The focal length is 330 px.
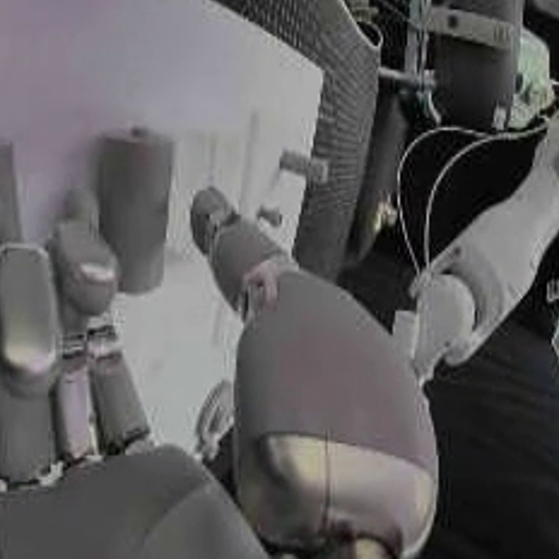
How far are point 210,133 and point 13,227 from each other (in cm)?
14.0

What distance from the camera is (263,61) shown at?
0.770 feet

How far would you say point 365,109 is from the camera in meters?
0.629

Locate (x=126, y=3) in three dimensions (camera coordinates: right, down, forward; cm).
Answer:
(-6.2, -10.4, 11.6)

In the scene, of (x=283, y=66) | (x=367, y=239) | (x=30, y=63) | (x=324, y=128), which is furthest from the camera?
(x=367, y=239)

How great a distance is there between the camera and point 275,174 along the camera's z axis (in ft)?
0.987

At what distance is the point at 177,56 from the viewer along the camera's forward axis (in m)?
0.154

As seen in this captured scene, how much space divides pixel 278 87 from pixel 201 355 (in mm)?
201

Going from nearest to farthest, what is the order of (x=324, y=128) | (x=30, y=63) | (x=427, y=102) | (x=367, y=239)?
(x=30, y=63)
(x=324, y=128)
(x=427, y=102)
(x=367, y=239)

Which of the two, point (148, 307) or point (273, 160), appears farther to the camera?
point (273, 160)

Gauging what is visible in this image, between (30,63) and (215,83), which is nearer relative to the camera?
(30,63)

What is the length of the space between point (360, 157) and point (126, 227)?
64.6 centimetres

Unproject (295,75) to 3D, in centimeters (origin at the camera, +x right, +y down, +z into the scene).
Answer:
(2.3, -15.3, 29.3)

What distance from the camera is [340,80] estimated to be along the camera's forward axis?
439 millimetres

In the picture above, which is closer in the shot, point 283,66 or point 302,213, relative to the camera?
point 283,66

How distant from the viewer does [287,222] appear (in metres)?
0.375

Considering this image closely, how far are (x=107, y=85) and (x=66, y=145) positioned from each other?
1.20 inches

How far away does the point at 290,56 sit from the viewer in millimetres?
273

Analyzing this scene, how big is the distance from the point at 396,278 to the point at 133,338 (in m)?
2.606

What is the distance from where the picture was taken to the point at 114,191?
4.70 inches

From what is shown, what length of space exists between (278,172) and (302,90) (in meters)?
0.078

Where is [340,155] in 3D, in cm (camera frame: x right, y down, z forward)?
(10.7, -15.9, 53.2)

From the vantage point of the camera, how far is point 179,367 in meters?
0.255
